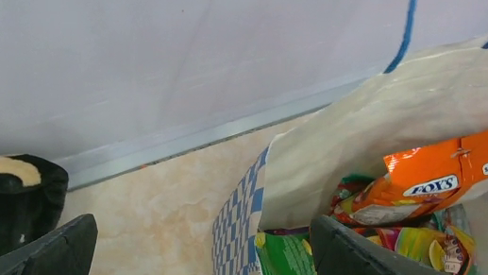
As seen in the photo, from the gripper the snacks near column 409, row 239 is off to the right.
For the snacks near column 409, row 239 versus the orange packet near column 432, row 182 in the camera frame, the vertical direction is down.
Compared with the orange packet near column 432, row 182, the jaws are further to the left in the image.
